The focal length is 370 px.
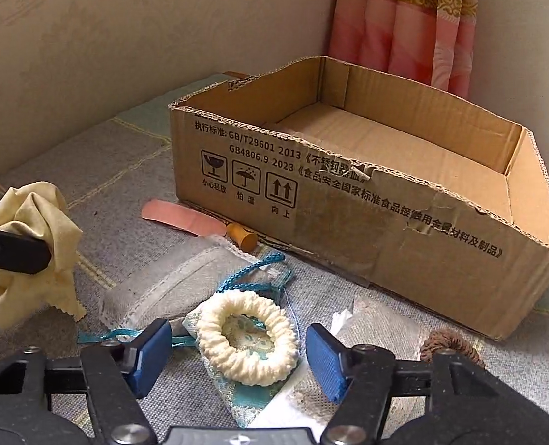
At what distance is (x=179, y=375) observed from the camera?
0.545 ft

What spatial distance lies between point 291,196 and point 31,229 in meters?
0.143

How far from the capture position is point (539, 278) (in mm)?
154

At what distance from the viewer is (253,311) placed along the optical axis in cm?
15.8

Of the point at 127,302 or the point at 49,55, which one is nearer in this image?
the point at 127,302

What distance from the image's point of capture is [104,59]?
0.359 metres

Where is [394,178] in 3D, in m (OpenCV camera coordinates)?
(0.060, -0.022, 0.174)

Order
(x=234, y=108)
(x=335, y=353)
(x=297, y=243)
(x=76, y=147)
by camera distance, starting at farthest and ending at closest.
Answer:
(x=76, y=147) → (x=234, y=108) → (x=297, y=243) → (x=335, y=353)

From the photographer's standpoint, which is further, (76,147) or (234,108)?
(76,147)

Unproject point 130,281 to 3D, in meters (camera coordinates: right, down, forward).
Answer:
(-0.083, 0.034, 0.199)

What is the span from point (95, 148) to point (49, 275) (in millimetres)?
213

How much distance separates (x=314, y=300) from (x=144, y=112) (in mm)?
310

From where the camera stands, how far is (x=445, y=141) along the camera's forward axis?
374mm

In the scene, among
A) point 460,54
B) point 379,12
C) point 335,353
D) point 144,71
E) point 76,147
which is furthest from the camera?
point 460,54

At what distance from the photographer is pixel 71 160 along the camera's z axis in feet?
1.025

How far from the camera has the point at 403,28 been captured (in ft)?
2.272

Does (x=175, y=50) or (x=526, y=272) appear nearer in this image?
(x=526, y=272)

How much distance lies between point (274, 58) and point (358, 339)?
2.032 feet

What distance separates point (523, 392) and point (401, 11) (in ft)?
2.521

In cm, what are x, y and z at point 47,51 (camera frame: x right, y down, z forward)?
(-22.6, -18.2, 29.3)

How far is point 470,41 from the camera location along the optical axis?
0.752 meters

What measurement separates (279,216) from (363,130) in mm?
197

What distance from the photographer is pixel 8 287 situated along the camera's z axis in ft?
0.469
